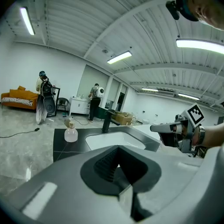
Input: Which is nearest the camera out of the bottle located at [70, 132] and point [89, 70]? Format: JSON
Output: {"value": "bottle located at [70, 132]"}
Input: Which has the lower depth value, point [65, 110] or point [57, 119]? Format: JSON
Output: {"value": "point [57, 119]"}
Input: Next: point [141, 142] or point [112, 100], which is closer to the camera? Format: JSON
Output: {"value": "point [141, 142]"}
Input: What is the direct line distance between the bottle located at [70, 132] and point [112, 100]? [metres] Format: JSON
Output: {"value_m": 4.27}
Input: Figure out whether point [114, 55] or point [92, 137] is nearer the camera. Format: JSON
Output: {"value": "point [92, 137]"}
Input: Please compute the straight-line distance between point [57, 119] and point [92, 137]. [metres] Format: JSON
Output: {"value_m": 2.26}
